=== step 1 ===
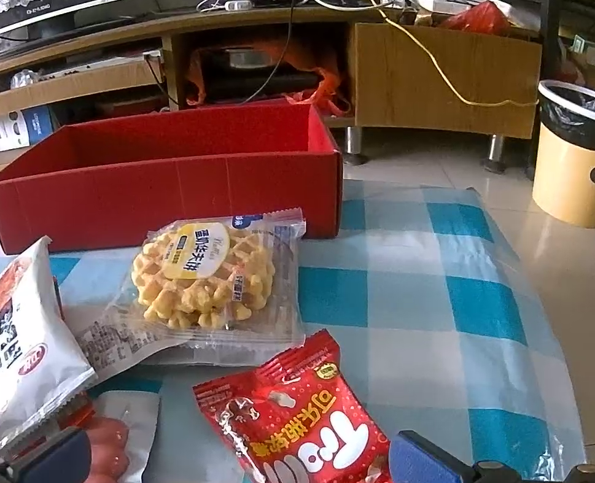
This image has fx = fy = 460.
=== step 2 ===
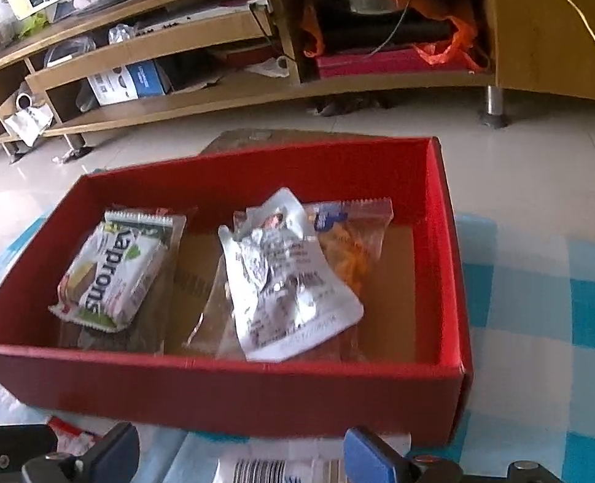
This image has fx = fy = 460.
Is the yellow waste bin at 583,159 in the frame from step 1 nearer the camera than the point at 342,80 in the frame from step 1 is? yes
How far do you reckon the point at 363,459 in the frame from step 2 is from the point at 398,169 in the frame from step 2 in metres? My estimate is 0.237m.
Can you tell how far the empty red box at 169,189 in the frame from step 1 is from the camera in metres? The camera is 0.323m from the empty red box at 169,189 in the frame from step 1.
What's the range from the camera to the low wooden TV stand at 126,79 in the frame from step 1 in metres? 0.912m.
